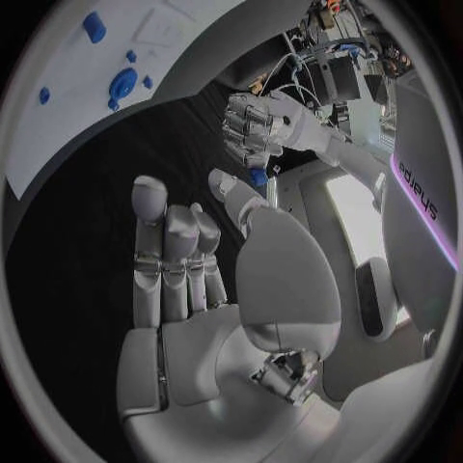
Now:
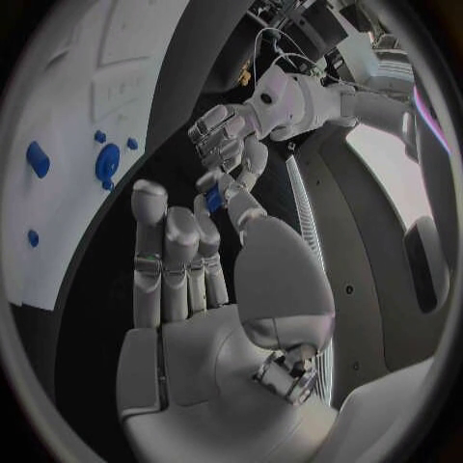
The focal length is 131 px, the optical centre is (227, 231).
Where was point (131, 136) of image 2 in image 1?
[150, 75]
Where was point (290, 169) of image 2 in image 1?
[270, 187]
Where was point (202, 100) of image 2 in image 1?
[211, 85]
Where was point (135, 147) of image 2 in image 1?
[149, 87]
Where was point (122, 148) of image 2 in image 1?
[139, 79]
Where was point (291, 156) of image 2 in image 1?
[273, 177]
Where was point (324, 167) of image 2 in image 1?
[299, 199]
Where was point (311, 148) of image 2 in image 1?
[293, 177]
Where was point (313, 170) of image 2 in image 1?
[289, 197]
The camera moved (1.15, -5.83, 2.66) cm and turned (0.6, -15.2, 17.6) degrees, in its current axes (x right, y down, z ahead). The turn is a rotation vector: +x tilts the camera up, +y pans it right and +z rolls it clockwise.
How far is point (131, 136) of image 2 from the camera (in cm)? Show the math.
In image 1: (150, 75)
Lens distortion: too large to triangulate
Depth by eye ≈ 21.8 cm
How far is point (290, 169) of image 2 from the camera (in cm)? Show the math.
In image 1: (270, 187)
Lens distortion: too large to triangulate
Depth by eye ≈ 257.8 cm
